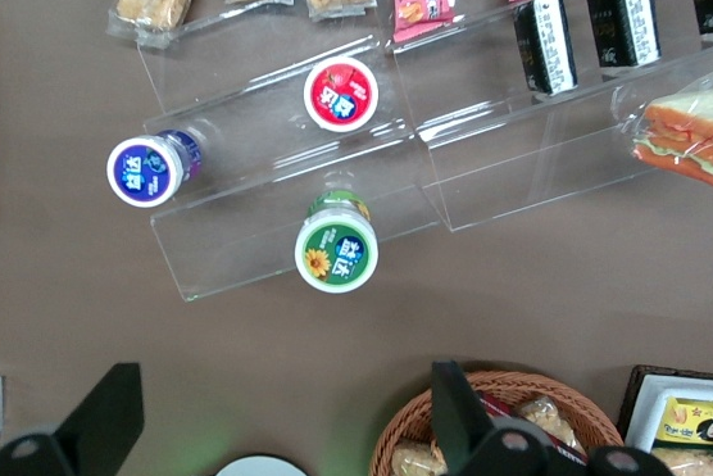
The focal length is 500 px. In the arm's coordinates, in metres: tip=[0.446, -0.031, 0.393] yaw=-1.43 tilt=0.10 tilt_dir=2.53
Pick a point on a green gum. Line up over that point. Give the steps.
Green gum: at (337, 246)
Where the gripper would land: (326, 227)
Offset right in the picture ≈ 0.008 m
Offset up in the picture ≈ -0.013 m
Picture right, in the arm's axes = (cos(yaw), sin(yaw)) = (cos(-1.43), sin(-1.43)) = (0.140, -0.990)
Picture up, in the arm's axes = (-sin(yaw), cos(yaw)) = (0.990, 0.140)
Move = offset right × picture right + offset up × picture up = 0.008 × (0.140, -0.990) + (-0.013) × (0.990, 0.140) = (-0.012, -0.010) m
Target = tip + move = (0.446, -0.031) + (-0.012, -0.010) = (0.434, -0.041) m
Distance to move = √((-0.012)² + (-0.010)²) = 0.016 m
Lined up before moving (within 0.02 m)? 0.016 < 0.02, so yes
